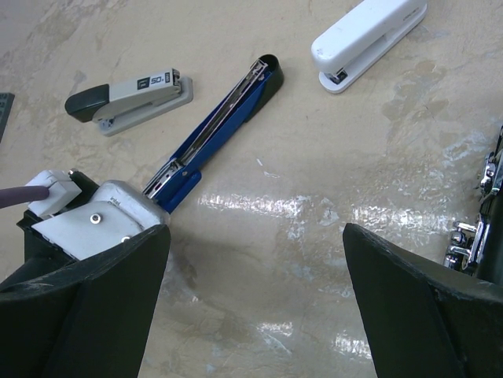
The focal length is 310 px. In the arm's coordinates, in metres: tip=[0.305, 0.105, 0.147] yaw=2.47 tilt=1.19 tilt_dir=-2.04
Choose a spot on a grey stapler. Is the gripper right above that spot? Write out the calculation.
Grey stapler: at (130, 94)
Going straight down, the gripper lands at: (325, 252)
Error right in the picture ≈ -0.196 m
Error up in the picture ≈ 0.176 m
Picture right, in the arm's axes = (cos(yaw), sin(yaw)) = (cos(2.47), sin(2.47)) = (-0.783, 0.622)
Picture up, in the arm's axes = (-sin(yaw), cos(yaw)) = (-0.622, -0.783)
Move = error right × picture right + error up × picture up = -0.196 × (-0.783, 0.622) + 0.176 × (-0.622, -0.783) = (0.044, -0.260) m
Target = tip + move = (0.305, 0.105) + (0.044, -0.260) = (0.349, -0.155) m
Length of the move = √(0.044² + (-0.260)²) = 0.264 m
Lined up (within 0.02 m)? 0.264 ≥ 0.02, so no
